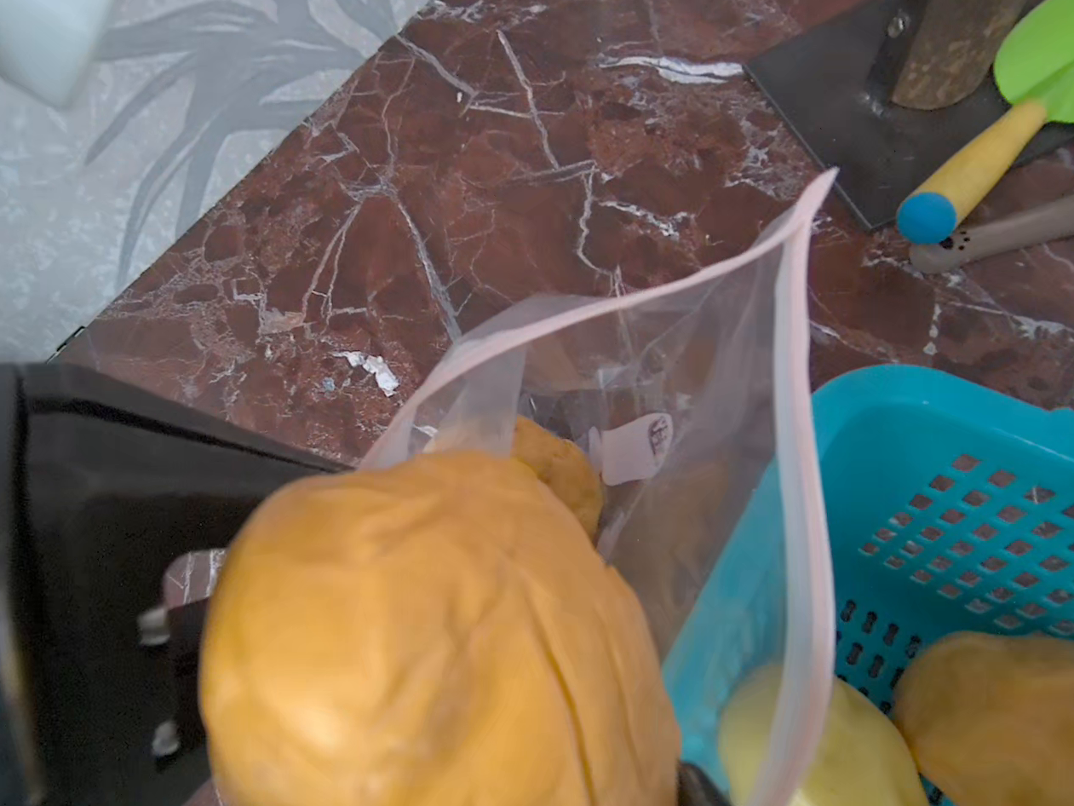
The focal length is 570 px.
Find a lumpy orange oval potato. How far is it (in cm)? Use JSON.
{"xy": [439, 678], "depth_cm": 6.1}
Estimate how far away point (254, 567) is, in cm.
7.0
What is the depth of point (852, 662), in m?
0.255
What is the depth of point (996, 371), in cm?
28.0
